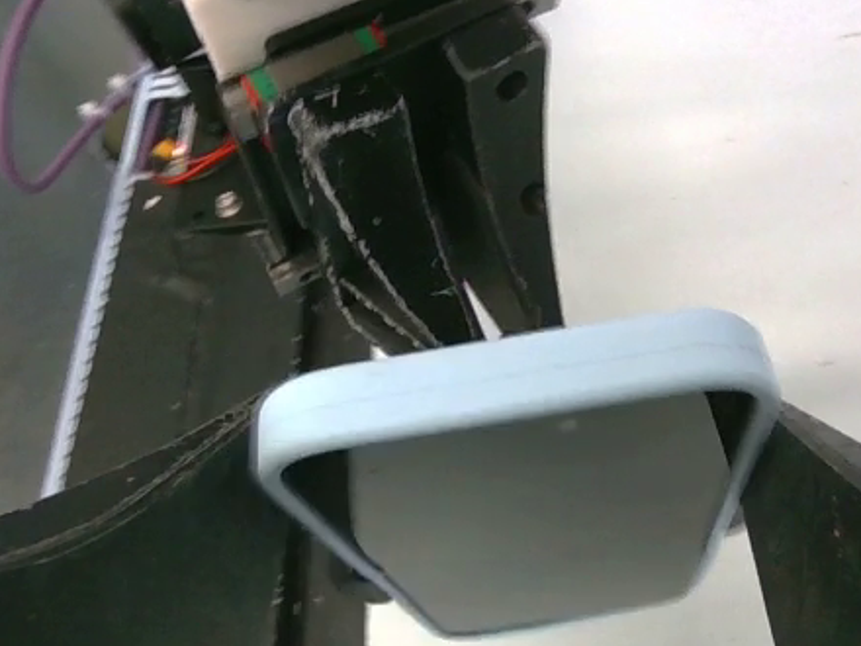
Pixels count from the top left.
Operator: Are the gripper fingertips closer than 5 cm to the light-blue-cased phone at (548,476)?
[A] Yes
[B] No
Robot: A
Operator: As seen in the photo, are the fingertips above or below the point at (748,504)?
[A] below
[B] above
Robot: B
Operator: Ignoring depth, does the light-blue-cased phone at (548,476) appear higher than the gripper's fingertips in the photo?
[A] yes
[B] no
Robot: B
